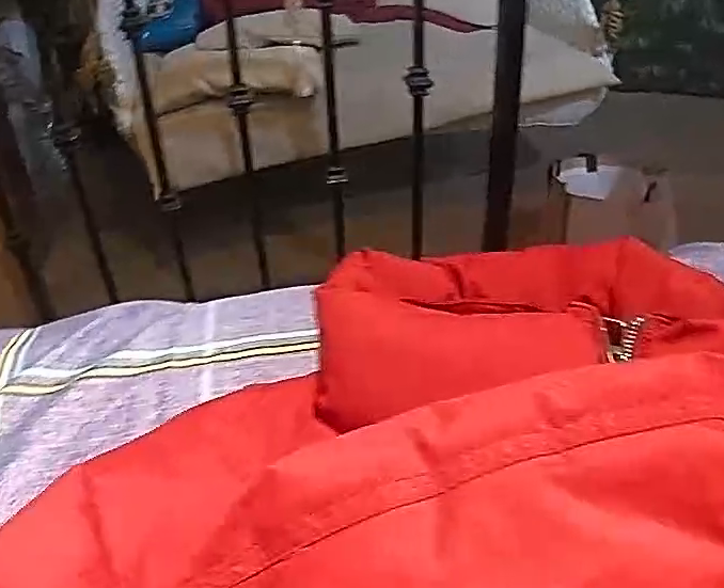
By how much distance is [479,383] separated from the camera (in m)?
0.258

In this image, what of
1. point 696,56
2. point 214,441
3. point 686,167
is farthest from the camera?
point 696,56

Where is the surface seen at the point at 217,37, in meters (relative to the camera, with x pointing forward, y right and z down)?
(1.271, -0.294, -0.540)

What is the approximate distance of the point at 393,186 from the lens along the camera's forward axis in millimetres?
1477

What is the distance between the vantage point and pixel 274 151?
122.1 cm

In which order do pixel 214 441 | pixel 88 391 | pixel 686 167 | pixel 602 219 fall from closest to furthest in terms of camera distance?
pixel 214 441
pixel 88 391
pixel 602 219
pixel 686 167

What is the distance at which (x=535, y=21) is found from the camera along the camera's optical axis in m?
1.476

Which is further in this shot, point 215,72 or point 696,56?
point 696,56

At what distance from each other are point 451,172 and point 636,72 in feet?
3.424

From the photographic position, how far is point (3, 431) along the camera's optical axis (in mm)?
341

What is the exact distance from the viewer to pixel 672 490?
0.503 ft

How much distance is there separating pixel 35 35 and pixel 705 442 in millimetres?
2080

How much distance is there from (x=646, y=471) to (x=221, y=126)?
1131 millimetres

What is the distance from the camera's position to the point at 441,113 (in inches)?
50.80

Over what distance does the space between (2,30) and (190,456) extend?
75.86 inches

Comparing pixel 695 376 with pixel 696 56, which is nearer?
pixel 695 376

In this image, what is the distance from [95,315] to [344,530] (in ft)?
1.083

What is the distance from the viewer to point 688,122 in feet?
6.320

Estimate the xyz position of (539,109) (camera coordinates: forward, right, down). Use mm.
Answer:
(1337, 371, -406)

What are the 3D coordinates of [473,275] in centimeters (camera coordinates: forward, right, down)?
(32.6, 5.5, -1.0)

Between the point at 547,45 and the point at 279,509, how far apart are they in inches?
56.60

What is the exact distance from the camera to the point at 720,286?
0.290 metres

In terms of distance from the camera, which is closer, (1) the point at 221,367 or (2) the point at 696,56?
(1) the point at 221,367
